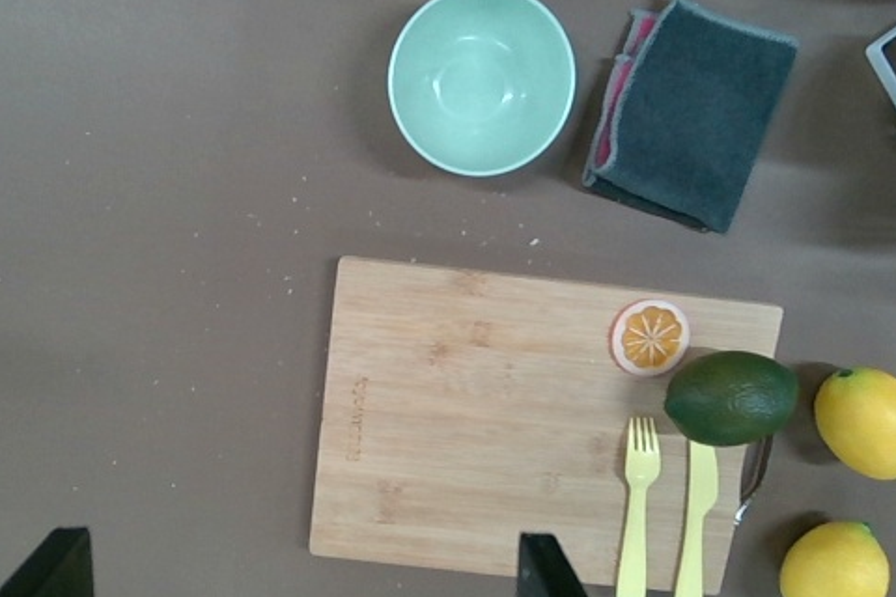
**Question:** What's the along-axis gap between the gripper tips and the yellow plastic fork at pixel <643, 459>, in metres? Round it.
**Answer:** approx. 0.36 m

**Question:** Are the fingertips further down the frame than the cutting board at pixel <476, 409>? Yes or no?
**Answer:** yes

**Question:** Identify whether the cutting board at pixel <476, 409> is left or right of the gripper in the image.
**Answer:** right

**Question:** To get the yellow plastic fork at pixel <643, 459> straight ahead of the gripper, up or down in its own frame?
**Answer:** down

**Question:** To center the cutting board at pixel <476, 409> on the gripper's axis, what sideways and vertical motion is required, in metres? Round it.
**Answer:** right 0.10 m, down 0.08 m

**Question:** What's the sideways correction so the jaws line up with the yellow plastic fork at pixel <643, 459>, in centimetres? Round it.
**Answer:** right 22 cm

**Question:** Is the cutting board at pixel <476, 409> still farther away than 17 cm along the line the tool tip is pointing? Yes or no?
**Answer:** yes

